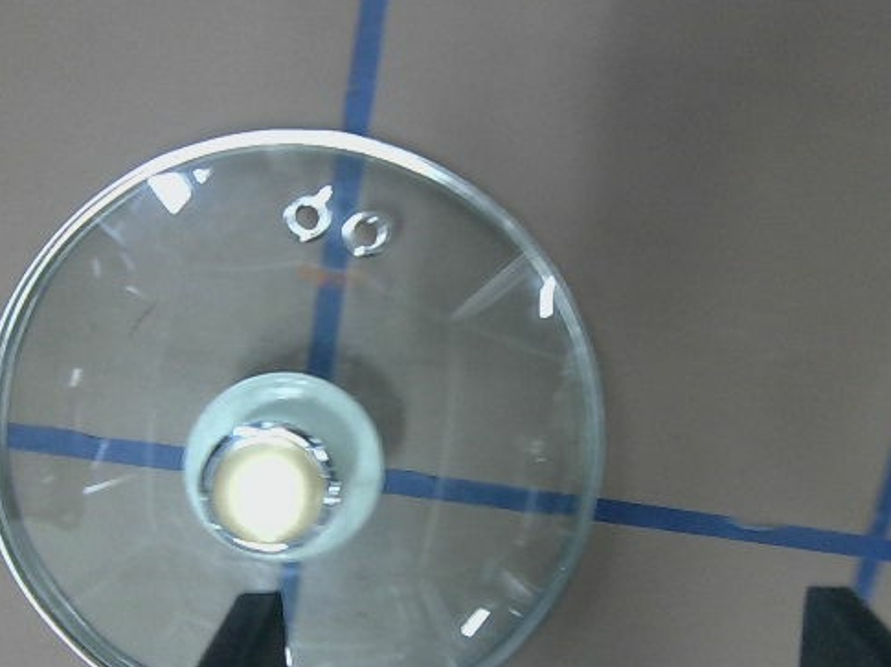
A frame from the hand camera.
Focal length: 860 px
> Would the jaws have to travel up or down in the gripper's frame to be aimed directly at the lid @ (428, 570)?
down
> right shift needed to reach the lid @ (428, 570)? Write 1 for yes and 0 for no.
0
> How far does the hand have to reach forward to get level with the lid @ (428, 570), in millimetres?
172
